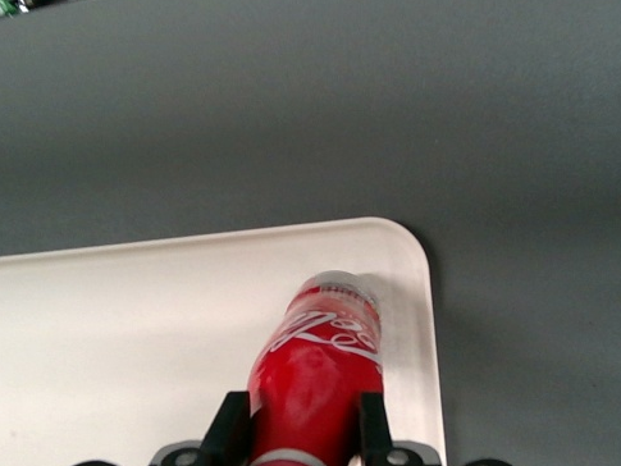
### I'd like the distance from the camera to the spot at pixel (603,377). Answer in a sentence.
The camera sees the spot at pixel (603,377) at a depth of 27.4 centimetres.

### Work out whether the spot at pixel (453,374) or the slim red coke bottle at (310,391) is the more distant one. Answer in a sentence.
Of the spot at pixel (453,374) and the slim red coke bottle at (310,391), the more remote from the camera is the spot at pixel (453,374).

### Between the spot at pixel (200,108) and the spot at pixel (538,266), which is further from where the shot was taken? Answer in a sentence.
For the spot at pixel (538,266) versus the spot at pixel (200,108), the deeper object is the spot at pixel (200,108).

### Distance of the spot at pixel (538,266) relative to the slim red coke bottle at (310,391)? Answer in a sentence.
Measured point to point, the slim red coke bottle at (310,391) and the spot at pixel (538,266) are 19.6 centimetres apart.

